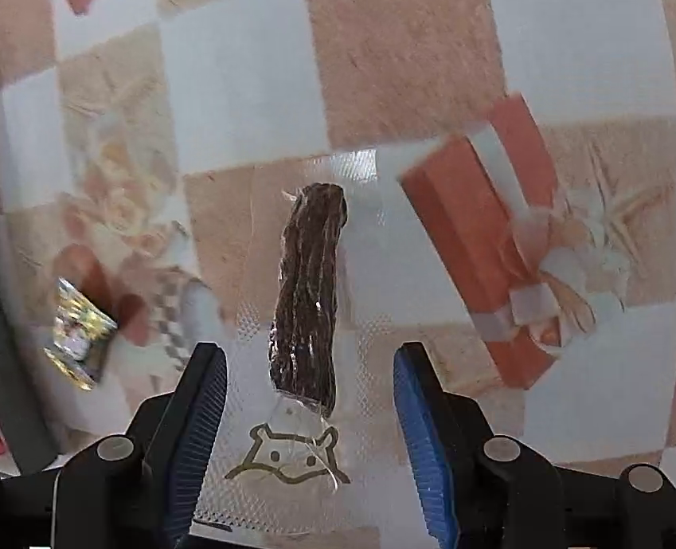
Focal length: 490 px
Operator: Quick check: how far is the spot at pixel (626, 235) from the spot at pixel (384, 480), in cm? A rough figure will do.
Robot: I get 14 cm.
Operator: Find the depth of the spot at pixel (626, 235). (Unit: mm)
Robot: The depth is 143 mm.
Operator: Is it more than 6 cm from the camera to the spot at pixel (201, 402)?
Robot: yes
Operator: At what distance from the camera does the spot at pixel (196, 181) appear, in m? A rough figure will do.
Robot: Somewhere near 0.18 m.
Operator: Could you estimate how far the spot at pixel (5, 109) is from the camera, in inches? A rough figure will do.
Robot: Around 8 in.
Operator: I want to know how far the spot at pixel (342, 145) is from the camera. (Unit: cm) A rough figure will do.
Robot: Roughly 16 cm from the viewpoint.
